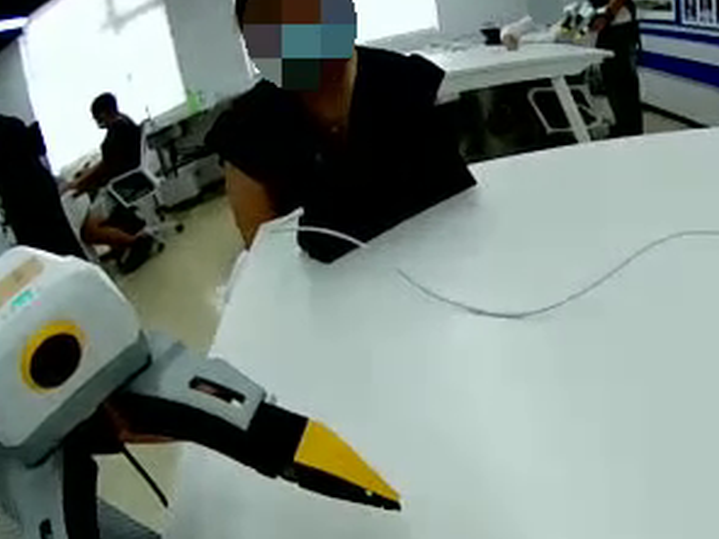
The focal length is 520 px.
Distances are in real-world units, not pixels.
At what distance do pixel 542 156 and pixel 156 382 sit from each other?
24.41 inches

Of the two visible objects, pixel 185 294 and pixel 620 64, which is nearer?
pixel 620 64

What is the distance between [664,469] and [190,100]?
484.8 cm

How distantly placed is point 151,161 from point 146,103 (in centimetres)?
55.1

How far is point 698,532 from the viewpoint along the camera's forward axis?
0.169 meters

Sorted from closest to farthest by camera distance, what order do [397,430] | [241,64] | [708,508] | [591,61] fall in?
[708,508], [397,430], [591,61], [241,64]

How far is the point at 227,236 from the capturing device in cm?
357.2

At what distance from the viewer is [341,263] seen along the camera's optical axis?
0.540m

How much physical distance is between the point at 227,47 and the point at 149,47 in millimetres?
778

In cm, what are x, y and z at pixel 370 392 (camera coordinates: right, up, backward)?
(0.6, -8.2, -34.0)

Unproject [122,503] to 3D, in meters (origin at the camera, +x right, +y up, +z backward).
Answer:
(-0.891, -0.726, -1.535)

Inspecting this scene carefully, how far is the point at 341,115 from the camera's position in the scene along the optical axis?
27.83 inches

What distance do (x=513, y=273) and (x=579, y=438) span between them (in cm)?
19.4

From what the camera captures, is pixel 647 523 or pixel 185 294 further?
pixel 185 294

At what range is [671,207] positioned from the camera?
17.75 inches

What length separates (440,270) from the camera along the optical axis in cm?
46.1

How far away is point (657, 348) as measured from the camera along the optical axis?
285mm

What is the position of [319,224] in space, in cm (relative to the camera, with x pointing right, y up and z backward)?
(-4.4, 4.8, -54.5)

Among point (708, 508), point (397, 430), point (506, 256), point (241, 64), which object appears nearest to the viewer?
point (708, 508)

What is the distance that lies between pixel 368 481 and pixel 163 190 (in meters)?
4.977

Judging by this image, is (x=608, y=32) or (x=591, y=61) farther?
(x=608, y=32)

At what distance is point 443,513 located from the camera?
235 millimetres

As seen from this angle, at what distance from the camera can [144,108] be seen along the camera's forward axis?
4.409 meters
